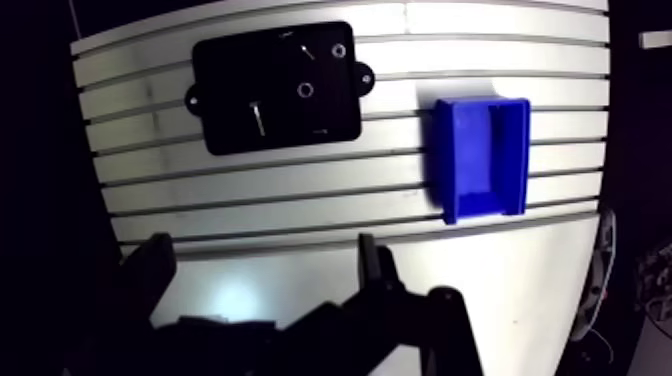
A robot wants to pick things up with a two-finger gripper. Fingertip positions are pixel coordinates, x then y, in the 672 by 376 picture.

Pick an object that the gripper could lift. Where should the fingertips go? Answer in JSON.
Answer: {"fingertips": [[431, 163], [464, 160]]}

